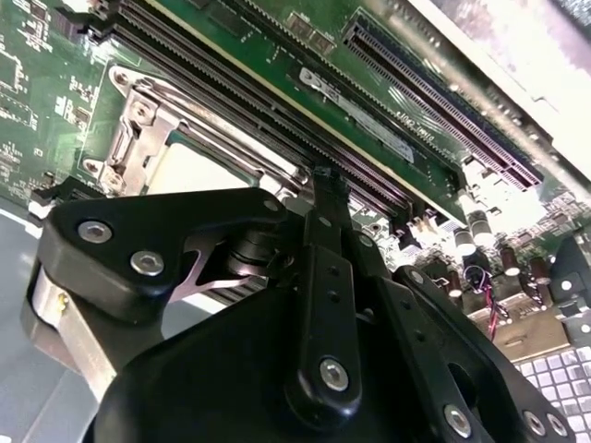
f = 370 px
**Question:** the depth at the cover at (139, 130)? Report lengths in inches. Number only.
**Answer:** 6.1

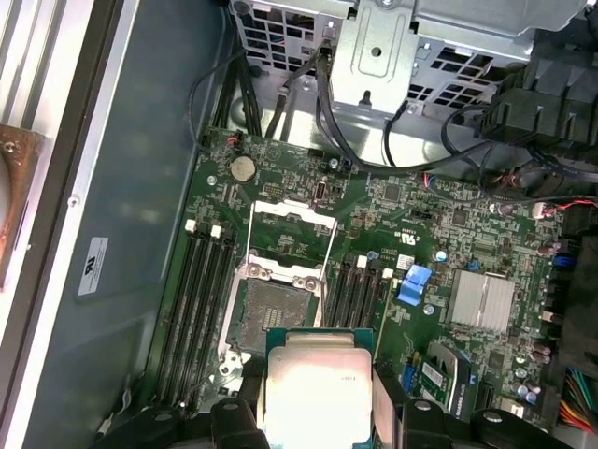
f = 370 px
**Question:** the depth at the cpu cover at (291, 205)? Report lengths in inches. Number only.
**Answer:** 11.9

